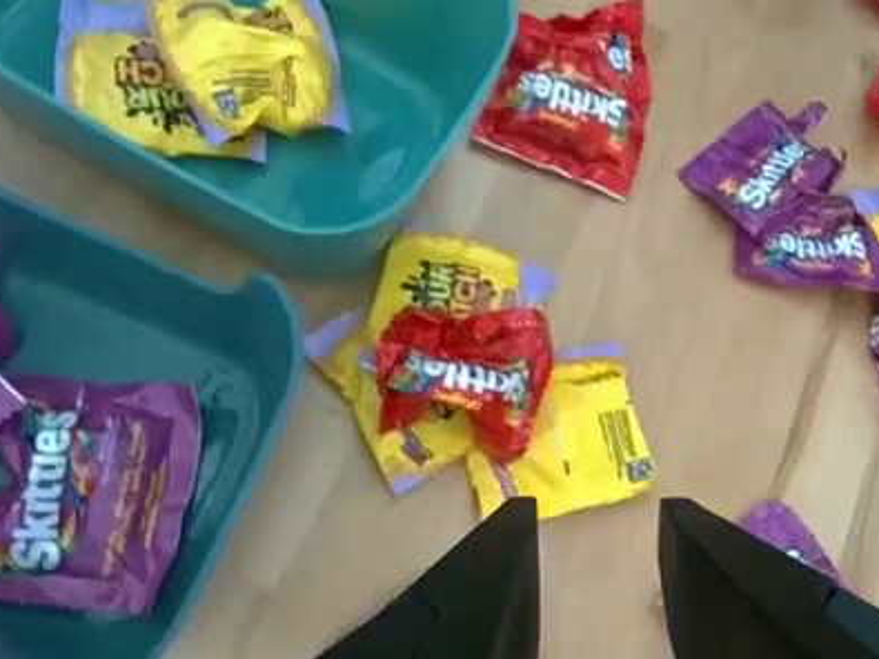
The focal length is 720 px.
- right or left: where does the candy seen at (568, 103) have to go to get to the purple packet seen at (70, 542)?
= left
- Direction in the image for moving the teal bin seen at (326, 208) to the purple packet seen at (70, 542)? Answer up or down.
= down
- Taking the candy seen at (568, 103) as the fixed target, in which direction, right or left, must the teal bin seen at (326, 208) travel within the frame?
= right
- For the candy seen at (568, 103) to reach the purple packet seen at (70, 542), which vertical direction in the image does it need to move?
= down
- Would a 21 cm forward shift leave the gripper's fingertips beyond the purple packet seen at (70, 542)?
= yes
